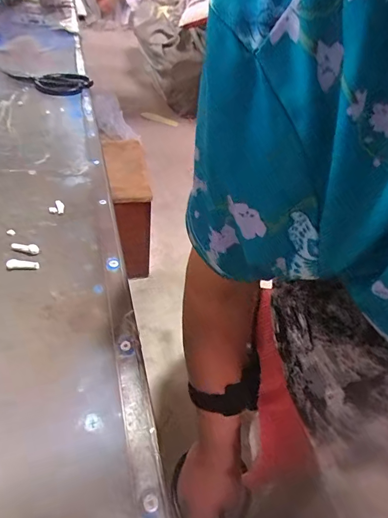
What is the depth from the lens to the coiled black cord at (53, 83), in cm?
68.9
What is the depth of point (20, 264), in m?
0.29
